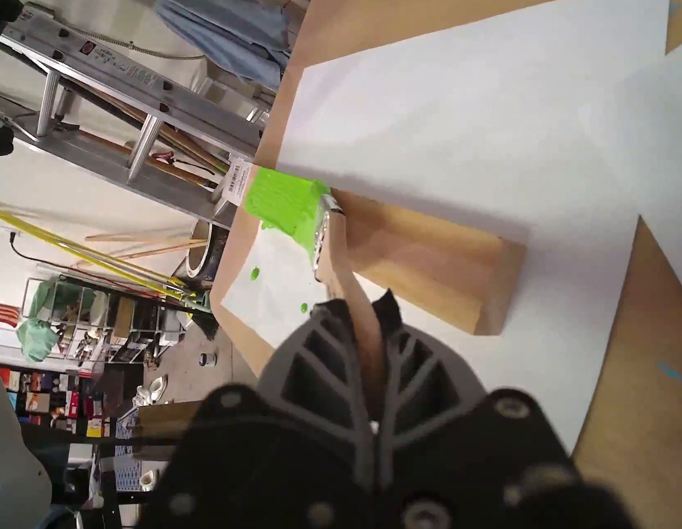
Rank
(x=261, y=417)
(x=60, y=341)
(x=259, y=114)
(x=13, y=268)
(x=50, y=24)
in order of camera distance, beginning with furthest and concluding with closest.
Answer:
(x=60, y=341) → (x=13, y=268) → (x=259, y=114) → (x=50, y=24) → (x=261, y=417)

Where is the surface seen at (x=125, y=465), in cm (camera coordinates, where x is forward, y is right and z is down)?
(170.9, -93.3, 88.2)

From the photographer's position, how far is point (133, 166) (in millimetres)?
1249

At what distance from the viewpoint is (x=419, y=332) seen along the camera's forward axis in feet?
0.361

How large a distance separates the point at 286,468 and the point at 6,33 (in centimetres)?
128.9

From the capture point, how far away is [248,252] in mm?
353

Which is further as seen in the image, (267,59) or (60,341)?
(60,341)

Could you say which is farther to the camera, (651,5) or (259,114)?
(259,114)

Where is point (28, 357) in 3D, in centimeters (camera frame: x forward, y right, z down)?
(275.9, -227.2, 71.8)

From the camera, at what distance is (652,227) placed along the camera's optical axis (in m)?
0.116

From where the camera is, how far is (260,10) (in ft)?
3.403

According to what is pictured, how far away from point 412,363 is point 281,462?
4.3 centimetres

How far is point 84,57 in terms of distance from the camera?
3.129 ft

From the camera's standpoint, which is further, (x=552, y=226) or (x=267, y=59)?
(x=267, y=59)

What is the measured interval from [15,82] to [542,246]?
5.835ft

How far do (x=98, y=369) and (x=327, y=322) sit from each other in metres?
4.485

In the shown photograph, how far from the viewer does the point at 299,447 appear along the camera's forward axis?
0.231 feet

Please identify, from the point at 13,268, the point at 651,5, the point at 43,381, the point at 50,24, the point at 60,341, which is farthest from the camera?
the point at 43,381

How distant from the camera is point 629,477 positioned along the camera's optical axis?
0.367 ft

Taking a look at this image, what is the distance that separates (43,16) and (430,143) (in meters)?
1.246

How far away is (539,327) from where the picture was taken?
0.471 feet

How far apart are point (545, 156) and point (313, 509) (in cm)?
14.8

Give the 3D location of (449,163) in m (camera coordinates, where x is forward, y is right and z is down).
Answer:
(0.189, 0.053, -0.049)
